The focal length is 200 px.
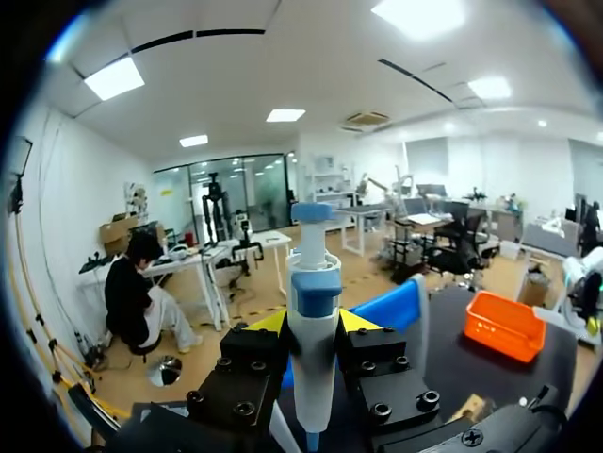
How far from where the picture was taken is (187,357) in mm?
1224

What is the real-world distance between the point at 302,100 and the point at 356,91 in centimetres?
86.8

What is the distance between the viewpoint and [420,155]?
16.677 ft

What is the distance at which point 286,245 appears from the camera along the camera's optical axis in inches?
69.72

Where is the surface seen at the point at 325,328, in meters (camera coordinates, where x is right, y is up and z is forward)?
(0.006, -0.043, 0.087)

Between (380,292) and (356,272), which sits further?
(356,272)

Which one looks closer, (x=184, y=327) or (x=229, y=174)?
(x=184, y=327)

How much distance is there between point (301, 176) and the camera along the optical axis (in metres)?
4.755

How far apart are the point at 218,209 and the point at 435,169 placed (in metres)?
5.558

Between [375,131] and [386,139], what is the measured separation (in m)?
1.007

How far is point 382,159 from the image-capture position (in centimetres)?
543.5

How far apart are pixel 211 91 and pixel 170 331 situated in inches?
114.26

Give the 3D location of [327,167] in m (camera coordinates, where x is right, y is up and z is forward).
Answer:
(0.380, 1.675, 4.666)

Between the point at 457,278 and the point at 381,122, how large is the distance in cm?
351.8

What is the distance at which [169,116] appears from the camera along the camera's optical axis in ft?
6.897

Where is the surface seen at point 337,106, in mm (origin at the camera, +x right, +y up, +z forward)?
(457, 2296, 2975)

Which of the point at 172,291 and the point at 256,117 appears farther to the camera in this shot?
the point at 256,117

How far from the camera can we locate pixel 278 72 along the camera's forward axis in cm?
175.3

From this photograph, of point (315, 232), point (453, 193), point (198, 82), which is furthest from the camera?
point (453, 193)

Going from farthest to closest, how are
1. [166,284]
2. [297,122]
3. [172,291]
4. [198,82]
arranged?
[297,122]
[166,284]
[172,291]
[198,82]

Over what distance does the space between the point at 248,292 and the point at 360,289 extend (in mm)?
1376

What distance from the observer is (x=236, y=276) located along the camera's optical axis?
2794 mm

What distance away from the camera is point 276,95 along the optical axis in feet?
7.911
